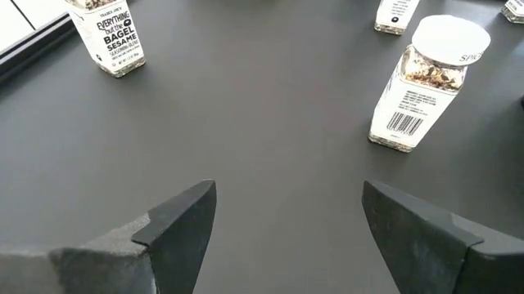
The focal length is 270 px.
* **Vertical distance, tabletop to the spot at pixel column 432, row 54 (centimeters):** 9.6
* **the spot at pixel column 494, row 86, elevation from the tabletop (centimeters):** 0.0
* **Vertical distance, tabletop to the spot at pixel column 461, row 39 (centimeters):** 10.4
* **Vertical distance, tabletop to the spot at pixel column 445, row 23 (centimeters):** 10.5
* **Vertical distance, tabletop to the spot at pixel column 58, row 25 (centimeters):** 1.6
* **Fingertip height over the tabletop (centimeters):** 9.4
